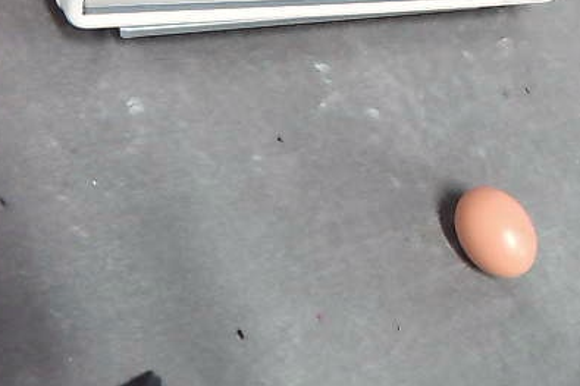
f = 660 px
Estimate how far from the lens the egg at (x=498, y=238) is. Give it in centimeters.
Answer: 39.3
Planning a pinch grasp on the egg at (x=498, y=238): how wide is it, in centimeters?
Answer: 4.5
